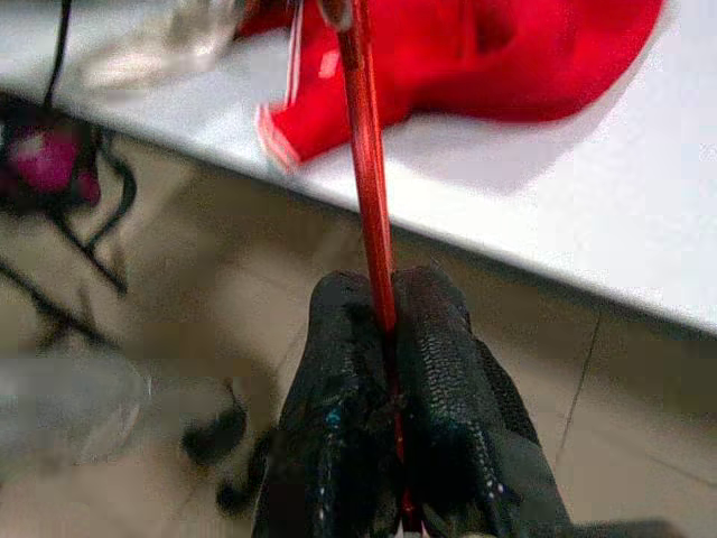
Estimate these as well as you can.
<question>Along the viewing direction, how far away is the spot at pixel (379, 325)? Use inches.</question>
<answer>roughly 3 inches</answer>
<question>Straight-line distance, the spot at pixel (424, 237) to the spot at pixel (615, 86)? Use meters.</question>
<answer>roughly 0.17 meters</answer>
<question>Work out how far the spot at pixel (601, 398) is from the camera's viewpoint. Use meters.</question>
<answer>roughly 0.89 meters</answer>
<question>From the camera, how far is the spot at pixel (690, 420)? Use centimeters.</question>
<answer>roughly 87 centimeters</answer>
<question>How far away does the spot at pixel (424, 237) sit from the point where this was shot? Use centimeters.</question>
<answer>roughly 21 centimeters</answer>
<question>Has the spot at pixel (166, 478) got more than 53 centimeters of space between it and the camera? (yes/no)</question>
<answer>yes</answer>
